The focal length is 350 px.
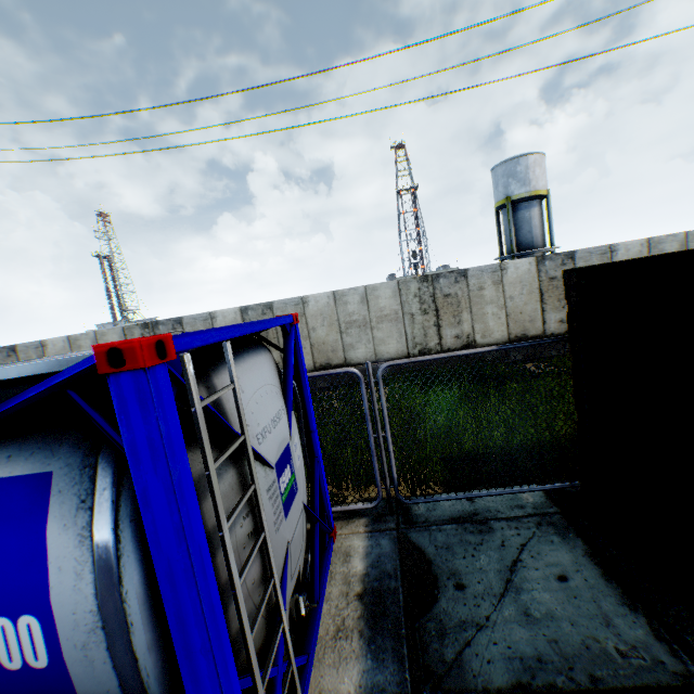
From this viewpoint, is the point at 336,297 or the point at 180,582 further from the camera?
the point at 336,297

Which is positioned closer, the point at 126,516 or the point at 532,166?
the point at 126,516

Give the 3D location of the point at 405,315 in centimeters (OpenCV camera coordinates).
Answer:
(216, -119, 1293)

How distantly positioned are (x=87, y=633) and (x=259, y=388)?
1.76 meters

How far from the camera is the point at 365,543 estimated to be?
4.41 meters

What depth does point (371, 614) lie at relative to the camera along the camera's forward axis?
11.2 feet

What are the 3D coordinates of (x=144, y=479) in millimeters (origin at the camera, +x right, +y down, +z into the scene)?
(-910, 597, 1561)

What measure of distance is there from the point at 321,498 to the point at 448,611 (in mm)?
1864

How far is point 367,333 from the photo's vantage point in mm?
13141

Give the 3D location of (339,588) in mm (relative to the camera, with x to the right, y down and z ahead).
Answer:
(-77, 2633, 3787)

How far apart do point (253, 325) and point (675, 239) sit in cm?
1541

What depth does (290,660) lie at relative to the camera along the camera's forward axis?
251 centimetres

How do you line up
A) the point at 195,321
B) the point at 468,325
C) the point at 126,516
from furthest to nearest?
the point at 195,321, the point at 468,325, the point at 126,516

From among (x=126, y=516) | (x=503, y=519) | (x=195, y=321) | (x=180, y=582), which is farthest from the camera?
(x=195, y=321)

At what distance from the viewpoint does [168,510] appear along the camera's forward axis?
1.57 metres

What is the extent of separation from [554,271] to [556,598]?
11667 millimetres

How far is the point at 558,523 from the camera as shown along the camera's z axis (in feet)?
13.9

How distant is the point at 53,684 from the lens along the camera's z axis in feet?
5.91

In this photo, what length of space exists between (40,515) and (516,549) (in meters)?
4.34

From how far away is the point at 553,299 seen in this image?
12.4 m

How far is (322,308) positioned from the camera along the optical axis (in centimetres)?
1315

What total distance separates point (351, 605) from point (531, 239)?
31791 millimetres

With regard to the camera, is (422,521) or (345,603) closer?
(345,603)
